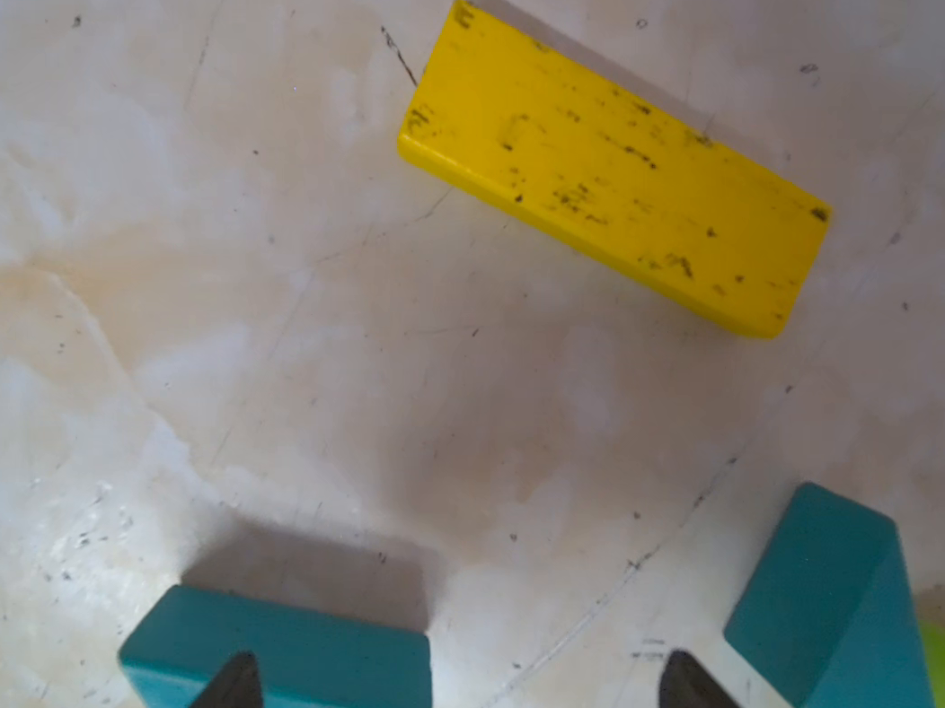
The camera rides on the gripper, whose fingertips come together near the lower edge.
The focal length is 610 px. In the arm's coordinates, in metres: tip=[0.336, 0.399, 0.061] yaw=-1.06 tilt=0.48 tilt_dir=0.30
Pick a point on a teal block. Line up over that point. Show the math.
Teal block: at (348, 700)
Where the gripper would land: (430, 584)
Error right in the image ≈ -0.018 m
Error up in the image ≈ -0.013 m
Image right, in the arm's axes = (cos(yaw), sin(yaw)) = (cos(-1.06), sin(-1.06)) = (0.489, -0.872)
Image up, in the arm's axes = (-sin(yaw), cos(yaw)) = (0.872, 0.489)
Move = error right × image right + error up × image up = -0.018 × (0.489, -0.872) + (-0.013) × (0.872, 0.489) = (-0.020, 0.009) m
New position = tip + move = (0.336, 0.399) + (-0.020, 0.009) = (0.316, 0.408) m
Length of the move = √((-0.020)² + 0.009²) = 0.022 m
Lined up to begin with (within 0.02 m)? 0.022 ≥ 0.02, so no
